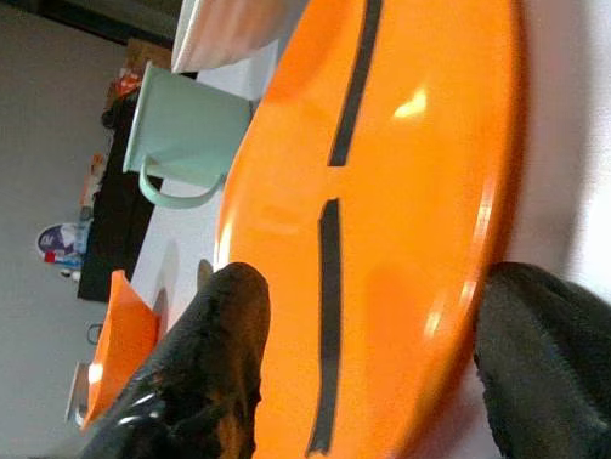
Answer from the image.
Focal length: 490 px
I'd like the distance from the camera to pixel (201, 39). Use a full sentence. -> Looking through the camera, pixel (201, 39) is about 24.5 cm away.
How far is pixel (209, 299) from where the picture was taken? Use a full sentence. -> Pixel (209, 299) is at a depth of 8.4 cm.
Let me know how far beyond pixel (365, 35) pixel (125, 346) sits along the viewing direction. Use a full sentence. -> The front-to-back separation from pixel (365, 35) back to pixel (125, 346) is 35.5 cm.
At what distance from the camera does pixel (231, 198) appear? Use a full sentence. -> Relative to the camera, pixel (231, 198) sits at a depth of 30.0 cm.
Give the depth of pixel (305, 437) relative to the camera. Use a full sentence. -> From where the picture was taken, pixel (305, 437) is about 15.7 cm away.
